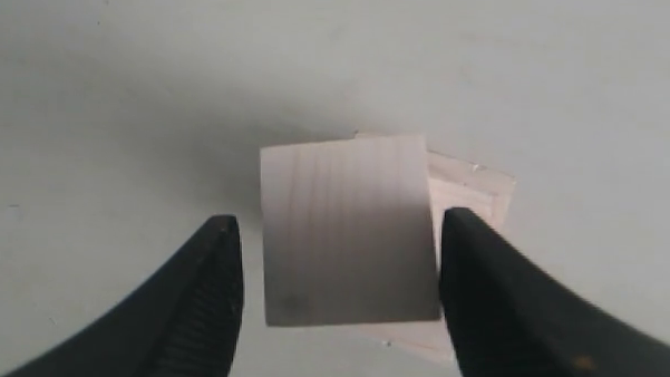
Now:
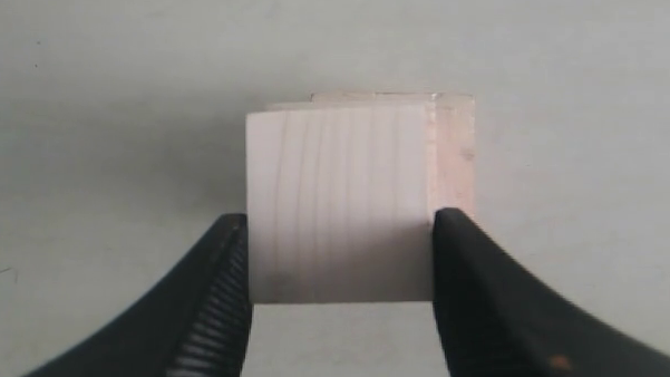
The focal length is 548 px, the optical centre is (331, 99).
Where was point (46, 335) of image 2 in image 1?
[34, 279]
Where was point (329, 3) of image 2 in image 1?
[392, 41]
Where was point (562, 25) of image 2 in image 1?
[616, 127]
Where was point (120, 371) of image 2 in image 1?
on the gripper
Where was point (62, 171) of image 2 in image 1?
[94, 128]
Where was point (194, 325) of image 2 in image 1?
on the gripper
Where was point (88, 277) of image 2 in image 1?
[90, 236]
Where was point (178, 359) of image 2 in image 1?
on the gripper
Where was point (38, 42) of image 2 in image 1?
[106, 0]
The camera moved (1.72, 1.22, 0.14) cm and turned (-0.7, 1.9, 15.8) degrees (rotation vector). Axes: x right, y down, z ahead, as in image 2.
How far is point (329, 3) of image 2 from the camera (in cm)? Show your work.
Match in image 1: (392, 41)
Lens distortion: small
Without the rotation = (392, 41) rotated by (0.7, -1.9, -15.8) degrees = (355, 23)
Shift in x = 355 − 329 = 26 px
Pixels from centre = 355 − 331 = 24 px
Depth = (focal length × move right − pixels from centre × move ahead) ÷ shift = (548 × 1.72 − 24 × 0.14) ÷ 26 = (942.56 − 3.36) ÷ 26 = 939.2 ÷ 26 = 36.1 cm
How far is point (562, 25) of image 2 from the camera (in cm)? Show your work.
Match in image 1: (616, 127)
Lens distortion: small
Without the rotation = (616, 127) rotated by (0.7, -1.9, -15.8) degrees = (590, 45)
Shift in x = 590 − 562 = 28 px
Pixels from centre = 590 − 331 = 259 px
Depth = (focal length × move right − pixels from centre × move ahead) ÷ shift = (548 × 1.72 − 259 × 0.14) ÷ 28 = (942.56 − 36.26) ÷ 28 = 906.3 ÷ 28 = 32.4 cm
